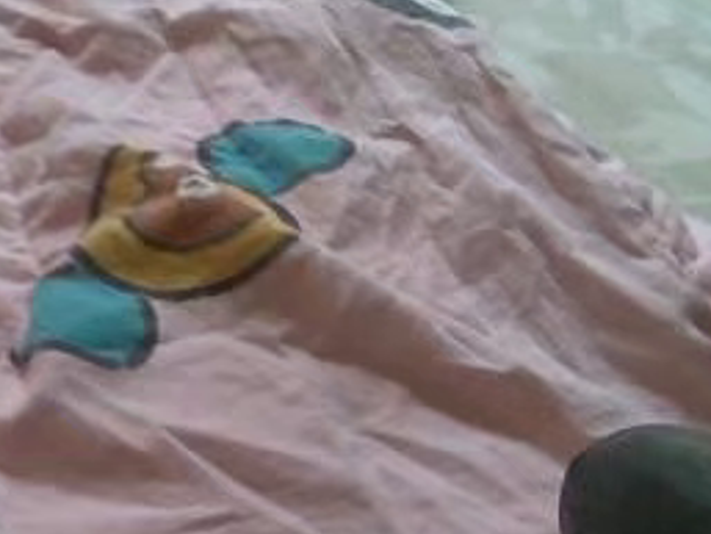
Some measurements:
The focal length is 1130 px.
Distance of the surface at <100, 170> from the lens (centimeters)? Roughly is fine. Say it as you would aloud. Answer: thirty-five centimetres
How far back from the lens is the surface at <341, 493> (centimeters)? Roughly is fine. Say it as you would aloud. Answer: twenty-six centimetres
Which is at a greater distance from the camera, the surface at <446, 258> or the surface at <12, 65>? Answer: the surface at <12, 65>
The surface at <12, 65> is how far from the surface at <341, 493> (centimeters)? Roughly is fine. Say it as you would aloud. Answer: twenty-three centimetres
